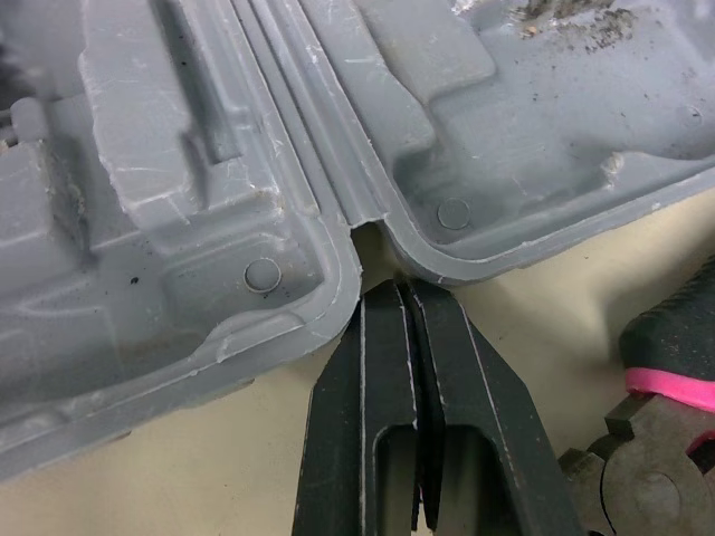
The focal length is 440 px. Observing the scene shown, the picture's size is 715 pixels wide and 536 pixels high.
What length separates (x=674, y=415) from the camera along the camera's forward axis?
8.9 cm

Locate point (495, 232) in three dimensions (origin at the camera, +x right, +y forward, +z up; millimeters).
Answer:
(29, 91, 7)

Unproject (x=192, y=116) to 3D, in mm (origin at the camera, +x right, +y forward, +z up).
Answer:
(-35, 94, 32)

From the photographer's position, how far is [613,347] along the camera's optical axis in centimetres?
10.3

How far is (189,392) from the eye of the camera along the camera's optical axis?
0.241 feet

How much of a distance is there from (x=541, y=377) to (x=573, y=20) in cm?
10.4

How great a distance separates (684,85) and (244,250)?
13.2 cm

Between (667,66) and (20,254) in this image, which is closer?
(20,254)

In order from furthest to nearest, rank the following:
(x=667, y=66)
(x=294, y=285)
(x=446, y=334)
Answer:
(x=667, y=66), (x=294, y=285), (x=446, y=334)

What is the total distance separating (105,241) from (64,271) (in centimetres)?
1.0

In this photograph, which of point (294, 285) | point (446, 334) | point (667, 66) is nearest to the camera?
point (446, 334)

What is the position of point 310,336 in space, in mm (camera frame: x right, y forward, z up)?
(-8, 78, -13)

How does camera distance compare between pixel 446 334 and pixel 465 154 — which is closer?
pixel 446 334

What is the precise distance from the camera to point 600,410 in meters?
0.098

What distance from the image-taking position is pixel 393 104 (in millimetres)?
99

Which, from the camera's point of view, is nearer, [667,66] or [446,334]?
[446,334]

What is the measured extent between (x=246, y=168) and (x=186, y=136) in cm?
1.4

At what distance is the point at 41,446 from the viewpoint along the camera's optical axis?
0.070 m

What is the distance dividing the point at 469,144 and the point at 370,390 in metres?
0.075

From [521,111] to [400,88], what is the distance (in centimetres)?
3.8

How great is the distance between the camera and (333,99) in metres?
0.094

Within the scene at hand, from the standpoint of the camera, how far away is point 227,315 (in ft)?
0.313

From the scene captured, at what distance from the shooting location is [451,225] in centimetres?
10.3
